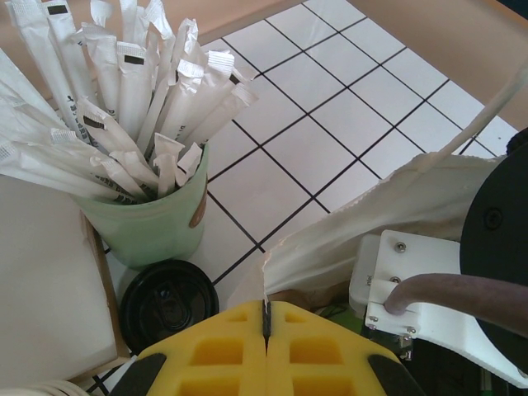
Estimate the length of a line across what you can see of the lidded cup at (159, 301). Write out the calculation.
Actual size ≈ 8.7 cm
Edges: (120, 321), (207, 277)
Apparent size = √((207 − 120)² + (321 − 277)²) = 97 px
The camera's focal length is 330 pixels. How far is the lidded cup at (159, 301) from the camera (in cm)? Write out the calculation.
Distance = focal length × actual size ÷ apparent size = 330 × 8.7 ÷ 97 = 29.6 cm
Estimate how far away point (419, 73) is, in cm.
58.4
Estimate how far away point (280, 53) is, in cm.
53.9
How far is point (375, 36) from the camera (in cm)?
61.1
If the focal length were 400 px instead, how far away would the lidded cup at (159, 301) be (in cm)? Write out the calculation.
Distance = focal length × actual size ÷ apparent size = 400 × 8.7 ÷ 97 = 35.9 cm
